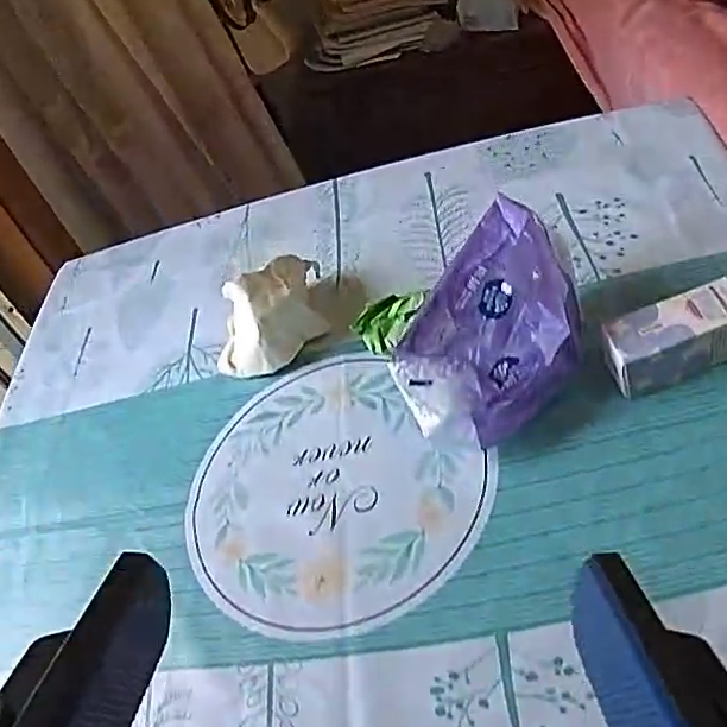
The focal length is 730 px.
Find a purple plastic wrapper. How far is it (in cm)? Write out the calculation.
Pixel: (487, 349)
Edges: (428, 435), (557, 252)
Apparent size = sqrt((557 - 428)^2 + (435 - 252)^2) = 224 px
Real size ≈ 12.7 cm
Depth = focal length * real size / apparent size = 730 * 12.7 / 224 = 41.4 cm
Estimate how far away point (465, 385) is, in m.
0.41
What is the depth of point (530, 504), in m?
0.41
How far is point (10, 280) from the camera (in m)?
1.01
